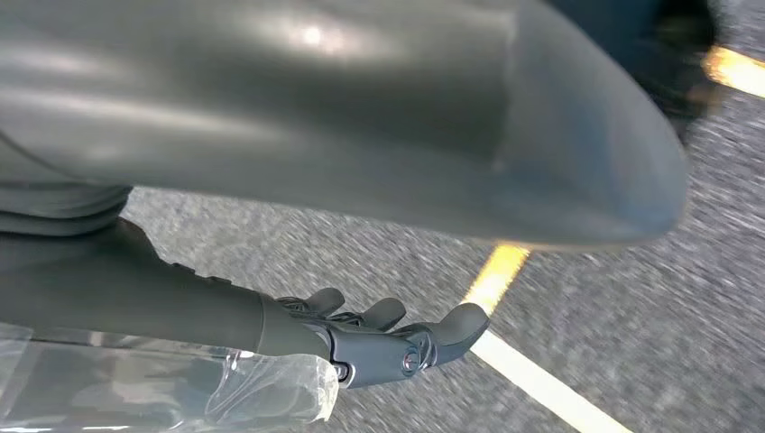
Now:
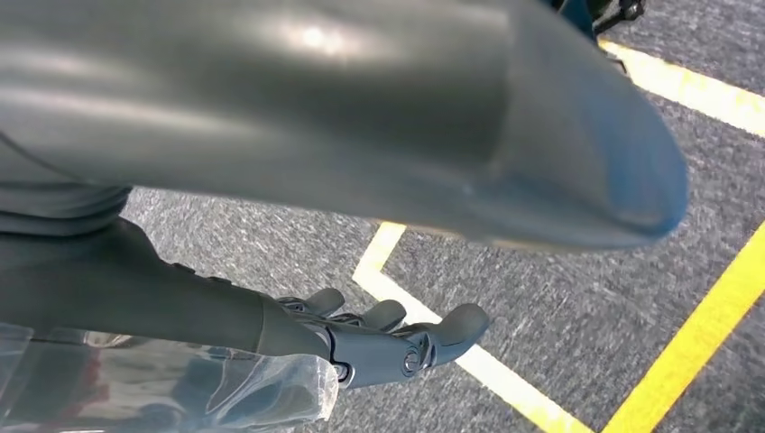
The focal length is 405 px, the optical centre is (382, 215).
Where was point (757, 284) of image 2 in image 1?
out of view
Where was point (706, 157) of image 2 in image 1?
out of view
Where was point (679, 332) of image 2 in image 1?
out of view
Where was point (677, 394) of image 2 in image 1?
out of view
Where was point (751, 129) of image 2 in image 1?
out of view
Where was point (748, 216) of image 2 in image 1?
out of view
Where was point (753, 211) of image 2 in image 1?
out of view
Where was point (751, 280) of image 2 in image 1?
out of view
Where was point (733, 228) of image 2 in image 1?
out of view
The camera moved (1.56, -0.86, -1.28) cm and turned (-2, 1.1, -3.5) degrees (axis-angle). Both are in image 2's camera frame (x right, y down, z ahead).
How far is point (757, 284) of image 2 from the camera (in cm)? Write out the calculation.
Same point in image 1: out of view, so can't triangulate
Depth by eye ≈ 13.0 cm
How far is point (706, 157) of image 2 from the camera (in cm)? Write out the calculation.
Same point in image 1: out of view, so can't triangulate
Depth by eye ≈ 13.7 cm
